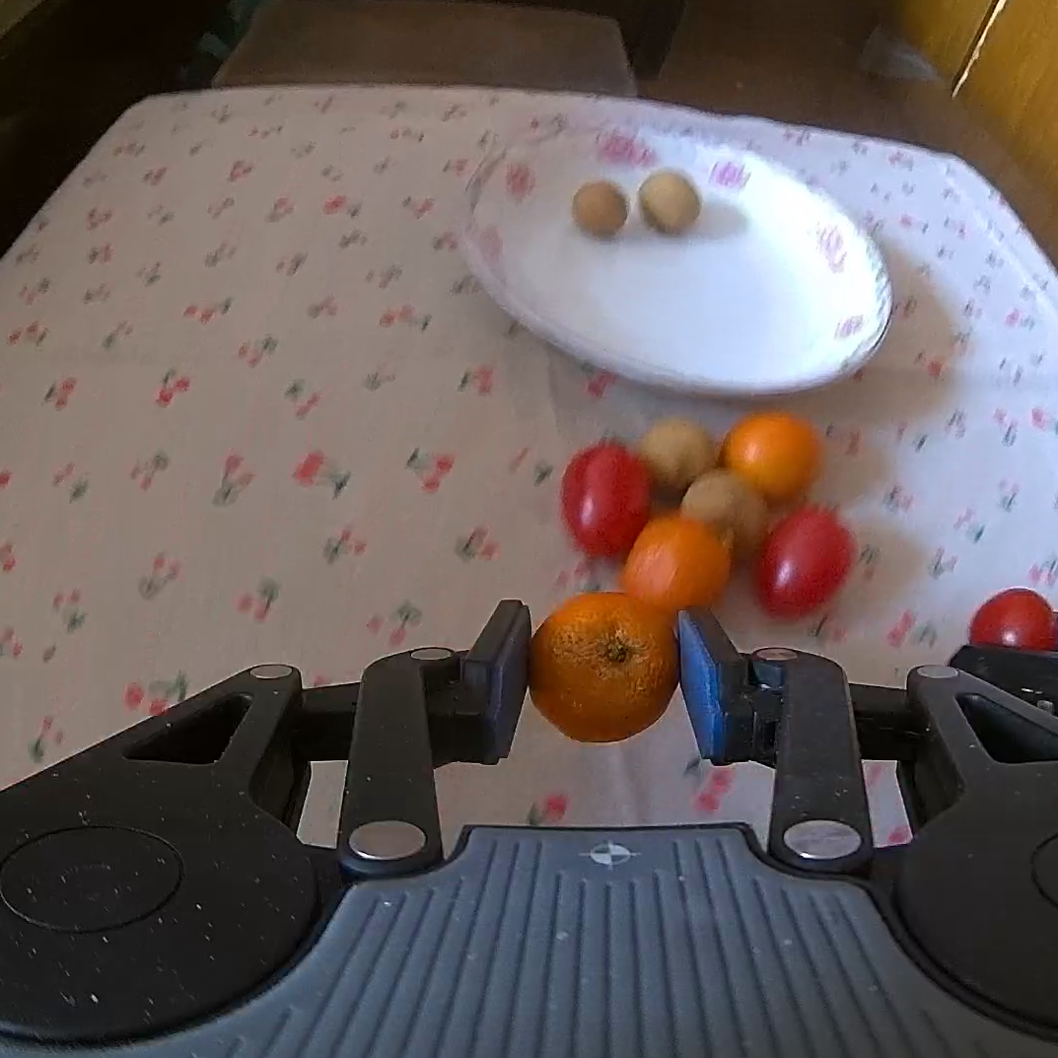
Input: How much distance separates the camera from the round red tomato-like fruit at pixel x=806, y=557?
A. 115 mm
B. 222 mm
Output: B.
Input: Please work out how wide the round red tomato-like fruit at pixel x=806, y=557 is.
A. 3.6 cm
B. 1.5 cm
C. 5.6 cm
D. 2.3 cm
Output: A.
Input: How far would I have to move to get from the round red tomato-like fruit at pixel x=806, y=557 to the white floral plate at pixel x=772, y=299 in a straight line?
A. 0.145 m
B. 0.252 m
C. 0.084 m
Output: A.
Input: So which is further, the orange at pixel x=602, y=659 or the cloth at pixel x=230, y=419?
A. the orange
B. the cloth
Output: B.
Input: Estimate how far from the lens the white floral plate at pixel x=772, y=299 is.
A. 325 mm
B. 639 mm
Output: A.
